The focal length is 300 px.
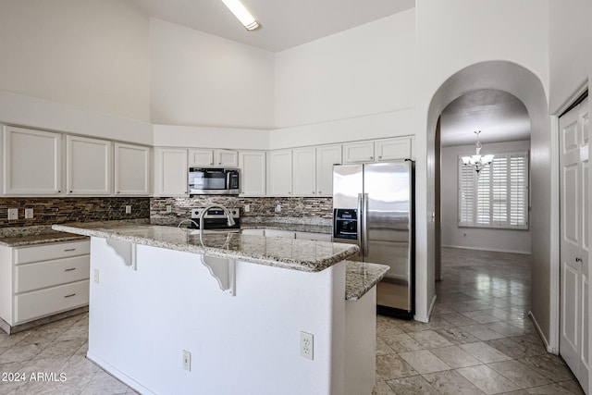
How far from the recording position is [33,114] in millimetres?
3289

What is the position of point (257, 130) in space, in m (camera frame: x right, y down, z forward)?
(-0.64, -1.12, 5.00)

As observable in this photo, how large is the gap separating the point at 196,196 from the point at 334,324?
4131 millimetres

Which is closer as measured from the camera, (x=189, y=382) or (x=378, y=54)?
(x=189, y=382)

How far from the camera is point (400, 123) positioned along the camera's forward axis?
3.84 metres

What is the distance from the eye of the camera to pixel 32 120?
328cm

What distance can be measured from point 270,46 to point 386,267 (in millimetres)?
4756

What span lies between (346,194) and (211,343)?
246 centimetres

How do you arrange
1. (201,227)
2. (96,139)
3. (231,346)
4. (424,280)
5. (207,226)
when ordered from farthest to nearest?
(207,226)
(96,139)
(424,280)
(201,227)
(231,346)

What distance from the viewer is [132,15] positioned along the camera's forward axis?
4.49m

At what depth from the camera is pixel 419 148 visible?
337 cm

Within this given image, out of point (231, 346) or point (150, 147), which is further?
point (150, 147)

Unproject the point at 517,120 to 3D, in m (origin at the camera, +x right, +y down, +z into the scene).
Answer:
(4.27, -1.48, 5.76)

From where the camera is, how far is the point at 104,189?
4.02 meters

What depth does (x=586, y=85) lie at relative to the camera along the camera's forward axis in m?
1.88

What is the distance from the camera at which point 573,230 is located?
2297 mm

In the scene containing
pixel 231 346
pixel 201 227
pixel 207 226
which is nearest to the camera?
pixel 231 346

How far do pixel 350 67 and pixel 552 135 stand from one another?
3011mm

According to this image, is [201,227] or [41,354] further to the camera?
[41,354]

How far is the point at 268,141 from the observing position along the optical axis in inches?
199

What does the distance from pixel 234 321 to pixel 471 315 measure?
10.3 feet

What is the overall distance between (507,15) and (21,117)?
5.00m

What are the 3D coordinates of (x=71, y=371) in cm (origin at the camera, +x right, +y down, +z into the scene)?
(-174, 135, 231)
